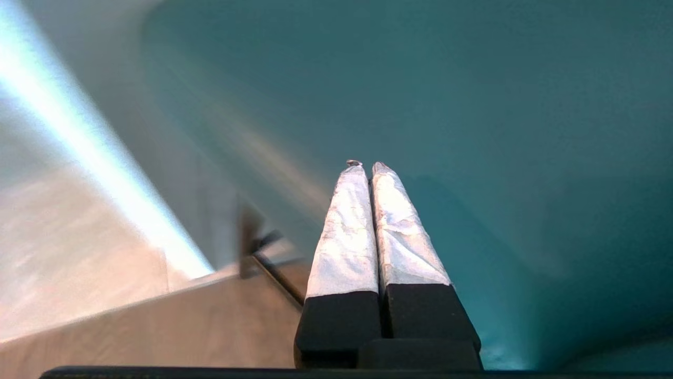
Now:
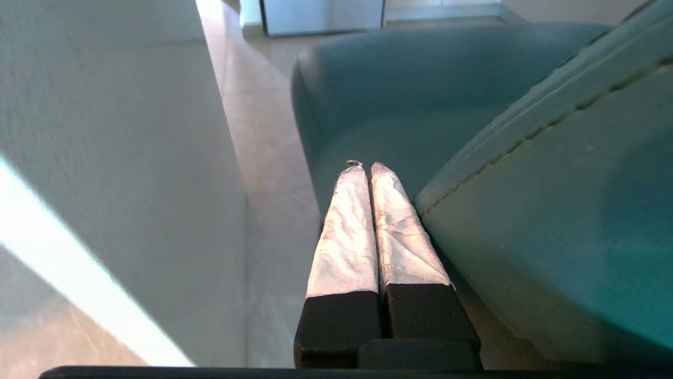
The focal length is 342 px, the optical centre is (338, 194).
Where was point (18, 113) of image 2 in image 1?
out of view
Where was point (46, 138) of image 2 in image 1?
out of view
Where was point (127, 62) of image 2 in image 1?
out of view
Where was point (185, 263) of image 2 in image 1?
[136, 111]
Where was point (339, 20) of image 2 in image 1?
out of view
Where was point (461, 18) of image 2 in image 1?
out of view
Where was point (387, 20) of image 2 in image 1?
out of view
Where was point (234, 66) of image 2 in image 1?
out of view
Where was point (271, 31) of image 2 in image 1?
out of view
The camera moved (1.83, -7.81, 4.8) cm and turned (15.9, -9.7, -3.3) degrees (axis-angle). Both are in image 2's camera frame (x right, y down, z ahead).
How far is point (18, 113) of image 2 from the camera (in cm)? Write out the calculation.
In image 1: out of view, so can't triangulate
Depth ~ 17.3 cm
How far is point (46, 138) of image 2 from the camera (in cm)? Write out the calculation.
In image 1: out of view, so can't triangulate
Depth ~ 19.1 cm
